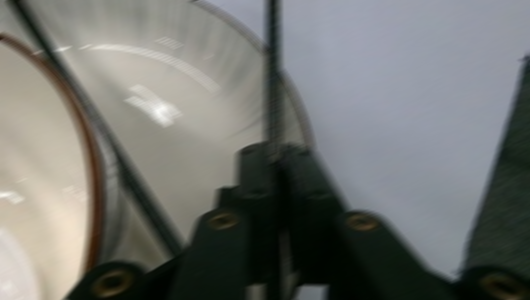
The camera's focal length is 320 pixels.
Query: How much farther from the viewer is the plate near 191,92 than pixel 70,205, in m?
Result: 0.032 meters
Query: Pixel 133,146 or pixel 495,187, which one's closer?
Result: pixel 133,146
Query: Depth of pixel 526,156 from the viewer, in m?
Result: 0.845 meters
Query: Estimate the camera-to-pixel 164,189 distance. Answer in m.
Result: 0.132 meters
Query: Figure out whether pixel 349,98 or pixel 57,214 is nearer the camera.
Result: pixel 57,214
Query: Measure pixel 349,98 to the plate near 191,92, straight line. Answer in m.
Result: 0.078 meters
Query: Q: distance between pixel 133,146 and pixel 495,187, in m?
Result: 0.912 meters
